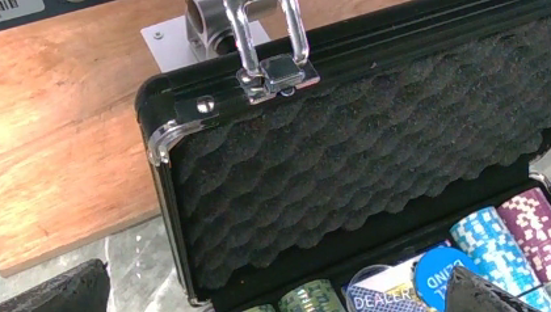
closer one? pixel (x=222, y=64) / the wooden board near (x=59, y=126) Should be pixel (x=222, y=64).
Which lies at a shorter distance from the camera: pixel (x=404, y=112) or pixel (x=547, y=278)? The closer one is pixel (x=404, y=112).
Checking: how far is pixel (x=462, y=292) from the wooden board near (x=59, y=126)? Close to 15.8 in.
Please compute the straight-line distance between pixel (x=51, y=98) and pixel (x=547, y=278). The distance is about 16.2 in.
From where the camera sits, does pixel (x=51, y=98) lie nearer than pixel (x=462, y=292)? no
In this photo, does pixel (x=484, y=126) lie less than 6 in from the point the shot was taken from? no
